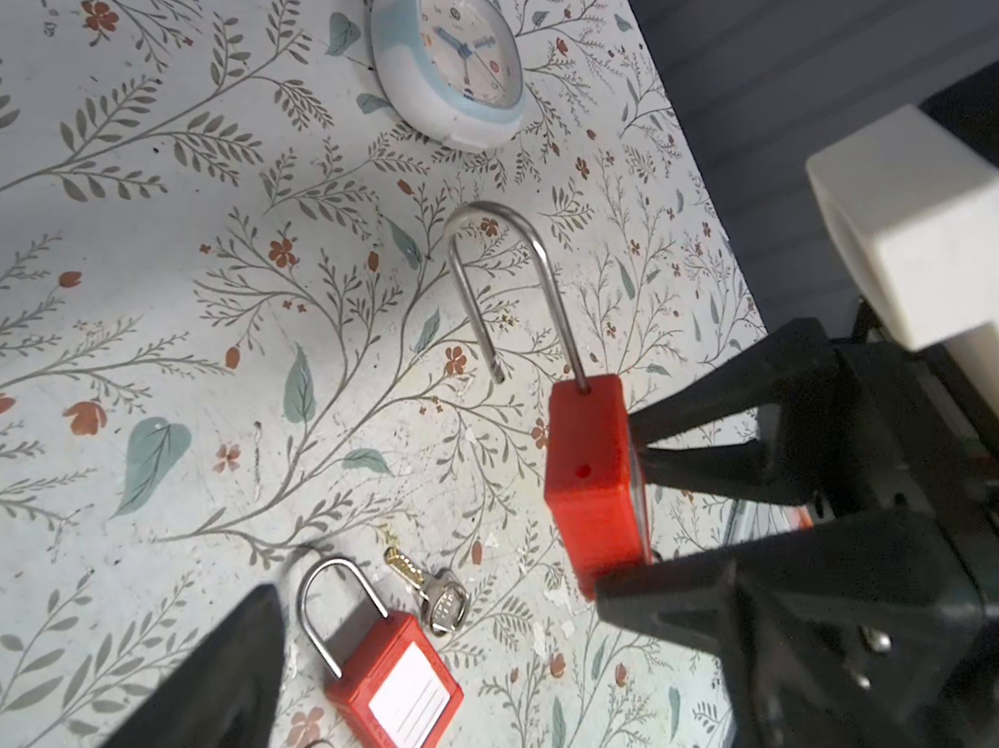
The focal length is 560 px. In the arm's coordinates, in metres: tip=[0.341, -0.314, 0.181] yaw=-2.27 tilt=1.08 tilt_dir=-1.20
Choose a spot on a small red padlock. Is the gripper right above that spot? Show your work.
Small red padlock: pixel (391, 693)
Where the gripper would land: (198, 591)
Offset right in the picture ≈ 0.076 m
Offset up in the picture ≈ -0.037 m
Picture right, in the arm's axes = (cos(yaw), sin(yaw)) = (cos(-2.27), sin(-2.27)) = (-0.644, -0.765)
Picture up, in the arm's axes = (-sin(yaw), cos(yaw)) = (0.765, -0.644)
Move = offset right × picture right + offset up × picture up = 0.076 × (-0.644, -0.765) + (-0.037) × (0.765, -0.644) = (-0.077, -0.034) m
New position = tip + move = (0.341, -0.314) + (-0.077, -0.034) = (0.264, -0.348) m
Length of the move = √((-0.077)² + (-0.034)²) = 0.084 m
Lined up (within 0.02 m)? 0.084 ≥ 0.02, so no
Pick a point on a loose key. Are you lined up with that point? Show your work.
Loose key: pixel (430, 592)
Where the gripper would land: (198, 591)
Offset right in the picture ≈ 0.103 m
Offset up in the picture ≈ -0.005 m
Picture right, in the arm's axes = (cos(yaw), sin(yaw)) = (cos(-2.27), sin(-2.27)) = (-0.644, -0.765)
Picture up, in the arm's axes = (-sin(yaw), cos(yaw)) = (0.765, -0.644)
Move = offset right × picture right + offset up × picture up = 0.103 × (-0.644, -0.765) + (-0.005) × (0.765, -0.644) = (-0.070, -0.076) m
New position = tip + move = (0.341, -0.314) + (-0.070, -0.076) = (0.271, -0.390) m
Length of the move = √((-0.070)² + (-0.076)²) = 0.103 m
Lined up (within 0.02 m)? 0.103 ≥ 0.02, so no
